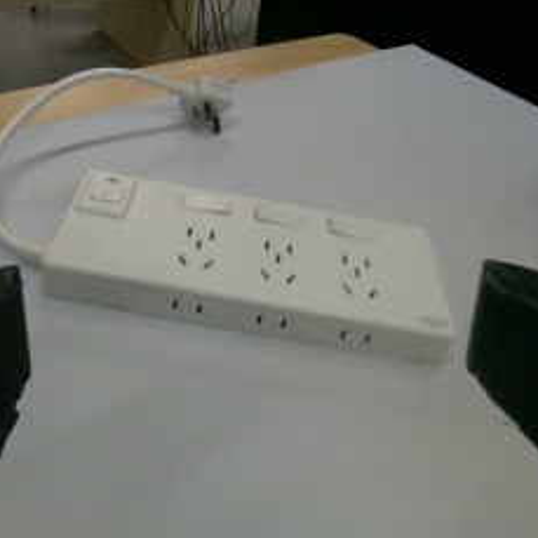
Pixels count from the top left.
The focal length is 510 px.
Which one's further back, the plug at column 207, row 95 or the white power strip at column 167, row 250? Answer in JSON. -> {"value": "plug"}
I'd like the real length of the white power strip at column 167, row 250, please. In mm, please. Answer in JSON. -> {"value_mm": 208}
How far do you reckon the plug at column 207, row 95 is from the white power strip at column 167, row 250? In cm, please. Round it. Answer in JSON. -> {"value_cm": 17}
